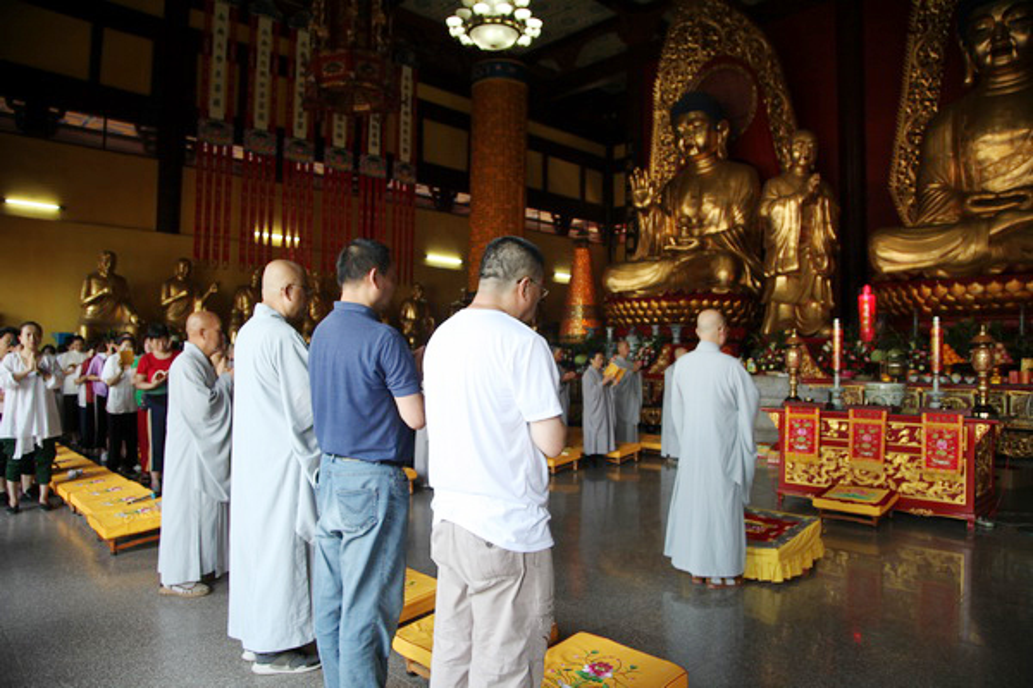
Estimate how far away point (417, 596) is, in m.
2.459
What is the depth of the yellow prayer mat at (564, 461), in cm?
572.7
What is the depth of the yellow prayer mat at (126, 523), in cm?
340.2
